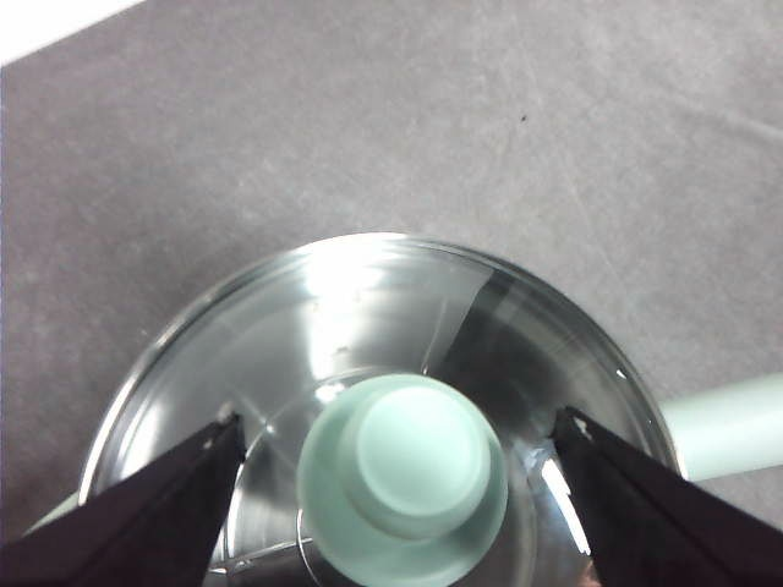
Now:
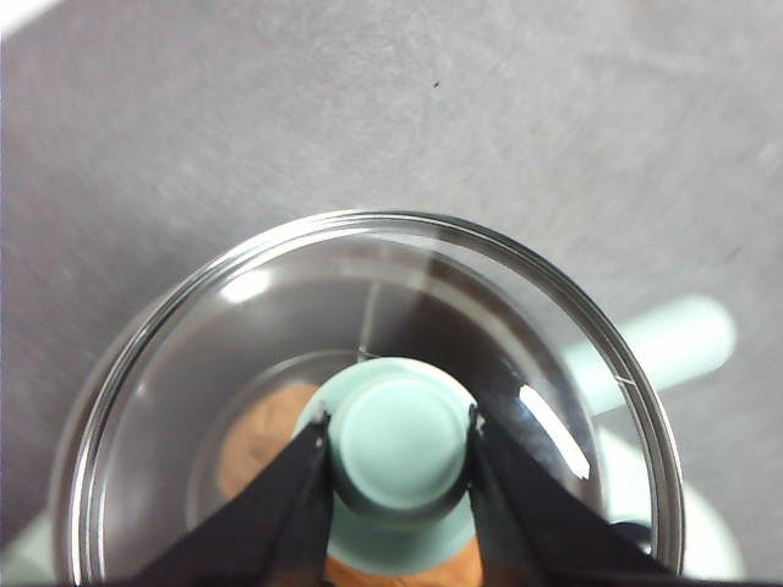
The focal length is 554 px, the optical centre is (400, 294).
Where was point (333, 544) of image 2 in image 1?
moved
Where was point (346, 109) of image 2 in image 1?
[431, 130]
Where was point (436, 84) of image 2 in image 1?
[523, 119]
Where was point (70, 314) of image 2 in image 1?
[132, 288]
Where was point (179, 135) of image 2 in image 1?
[265, 131]
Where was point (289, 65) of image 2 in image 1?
[381, 80]
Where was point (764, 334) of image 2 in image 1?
out of view
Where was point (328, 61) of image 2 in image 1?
[419, 81]
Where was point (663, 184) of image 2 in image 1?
[749, 252]
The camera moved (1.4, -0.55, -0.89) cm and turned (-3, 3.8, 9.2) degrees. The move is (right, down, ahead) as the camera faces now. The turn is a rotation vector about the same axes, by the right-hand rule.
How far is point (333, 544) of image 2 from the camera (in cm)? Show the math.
Same point in image 1: it moved, so can't triangulate
Depth ~ 11.7 cm
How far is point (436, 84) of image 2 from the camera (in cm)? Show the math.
Same point in image 1: (523, 119)
Lens distortion: small
Corrected for the turn = (523, 119) rotated by (3, -3.8, -9.2) degrees = (455, 74)
Disparity in x = 455 - 436 = 19 px
Pixels from centre = 455 - 400 = 55 px
Depth = (focal length * move right - pixels from centre * move ahead) / disparity = (554 * 1.4 - 55 * (-0.89)) / 19 = (775.6 - (-48.95)) / 19 = 824.55 / 19 = 43.4 cm
